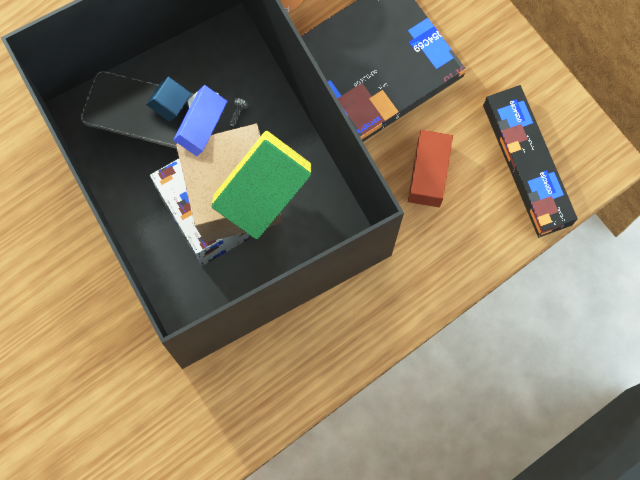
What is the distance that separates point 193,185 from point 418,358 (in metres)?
1.05

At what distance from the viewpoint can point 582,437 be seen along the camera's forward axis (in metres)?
2.10

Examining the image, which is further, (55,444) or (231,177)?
(55,444)

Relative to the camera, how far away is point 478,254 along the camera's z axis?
1.60m

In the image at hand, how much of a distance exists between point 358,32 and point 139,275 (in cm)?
42.3

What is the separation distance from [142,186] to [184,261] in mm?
113

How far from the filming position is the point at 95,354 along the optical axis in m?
1.57

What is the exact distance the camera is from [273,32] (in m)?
1.56

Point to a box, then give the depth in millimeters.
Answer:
(382, 60), 1627 millimeters

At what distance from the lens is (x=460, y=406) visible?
2.39m

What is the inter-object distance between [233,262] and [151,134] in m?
0.19

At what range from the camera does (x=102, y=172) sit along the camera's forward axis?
5.308 feet

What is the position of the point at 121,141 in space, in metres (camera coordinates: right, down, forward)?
(-0.257, -0.128, 1.628)

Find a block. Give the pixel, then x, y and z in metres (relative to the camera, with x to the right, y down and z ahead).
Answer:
(200,120), at (-0.139, -0.139, 1.461)

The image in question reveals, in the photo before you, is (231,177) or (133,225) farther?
(133,225)

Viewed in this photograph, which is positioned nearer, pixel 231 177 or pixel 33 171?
pixel 231 177

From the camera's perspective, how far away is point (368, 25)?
1.64 m

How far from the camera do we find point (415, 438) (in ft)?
7.78

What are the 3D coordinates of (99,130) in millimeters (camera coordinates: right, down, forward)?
(-286, -142, 1631)
